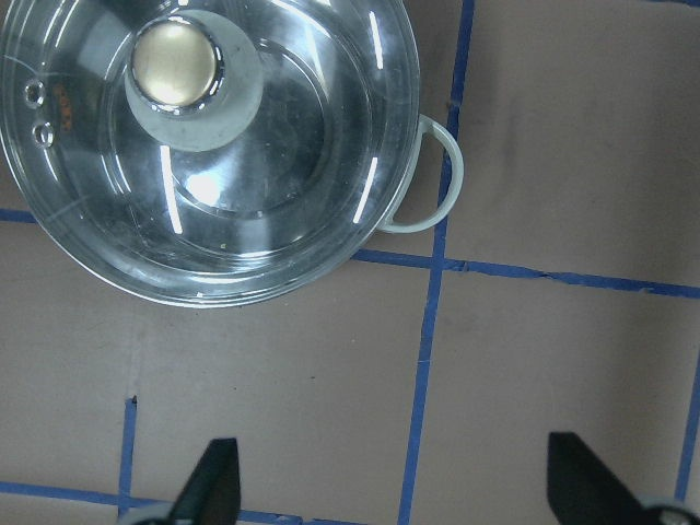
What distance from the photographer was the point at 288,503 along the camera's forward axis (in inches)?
17.28

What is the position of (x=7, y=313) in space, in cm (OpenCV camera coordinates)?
(-30.1, 4.7, 43.2)

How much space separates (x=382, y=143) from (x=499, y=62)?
7.02 inches

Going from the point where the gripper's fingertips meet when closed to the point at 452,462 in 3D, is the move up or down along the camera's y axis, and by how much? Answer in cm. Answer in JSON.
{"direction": "down", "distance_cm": 11.5}

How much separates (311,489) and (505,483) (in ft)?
0.55

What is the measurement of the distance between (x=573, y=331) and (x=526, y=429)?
9.3 cm

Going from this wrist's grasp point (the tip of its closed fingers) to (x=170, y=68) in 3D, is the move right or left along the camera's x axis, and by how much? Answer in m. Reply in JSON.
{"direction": "left", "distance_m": 0.095}

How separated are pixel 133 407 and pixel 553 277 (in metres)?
0.38

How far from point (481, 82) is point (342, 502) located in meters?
0.38

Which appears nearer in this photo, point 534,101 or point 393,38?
point 393,38

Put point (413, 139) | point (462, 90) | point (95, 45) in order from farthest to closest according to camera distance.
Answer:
point (462, 90) > point (95, 45) > point (413, 139)

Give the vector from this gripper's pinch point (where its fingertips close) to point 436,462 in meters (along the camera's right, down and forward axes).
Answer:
(0.058, 0.115, 0.276)

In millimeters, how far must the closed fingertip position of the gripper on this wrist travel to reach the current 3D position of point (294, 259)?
165

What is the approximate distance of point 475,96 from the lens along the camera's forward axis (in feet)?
1.36

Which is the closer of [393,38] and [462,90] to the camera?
[393,38]

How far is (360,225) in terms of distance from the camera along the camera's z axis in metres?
0.30

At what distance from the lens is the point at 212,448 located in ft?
0.45

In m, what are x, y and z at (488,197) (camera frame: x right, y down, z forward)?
(0.109, -0.051, 0.420)

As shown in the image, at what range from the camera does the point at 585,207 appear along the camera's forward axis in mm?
420

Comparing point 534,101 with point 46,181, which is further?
point 534,101

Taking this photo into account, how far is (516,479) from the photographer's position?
0.44 meters

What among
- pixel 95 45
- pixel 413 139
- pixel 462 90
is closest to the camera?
pixel 413 139

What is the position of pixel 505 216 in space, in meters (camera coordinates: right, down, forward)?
(0.124, -0.036, 0.421)

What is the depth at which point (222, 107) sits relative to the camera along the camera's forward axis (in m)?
0.24

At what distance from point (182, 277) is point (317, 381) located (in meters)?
0.17

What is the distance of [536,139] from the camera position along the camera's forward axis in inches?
16.40

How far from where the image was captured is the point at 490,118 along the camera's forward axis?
0.42m
